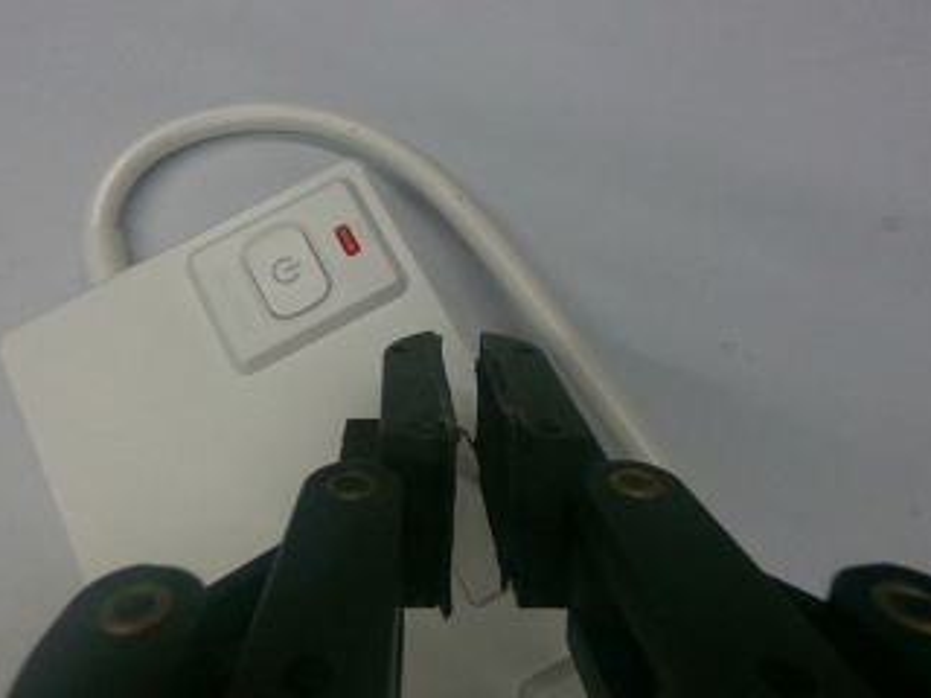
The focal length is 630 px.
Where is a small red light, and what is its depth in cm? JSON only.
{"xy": [347, 237], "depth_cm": 12.7}
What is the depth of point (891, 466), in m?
0.135
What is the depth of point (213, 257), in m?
0.128
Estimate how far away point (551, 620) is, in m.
0.110
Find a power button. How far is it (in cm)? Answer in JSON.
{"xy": [283, 260], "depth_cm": 12.6}
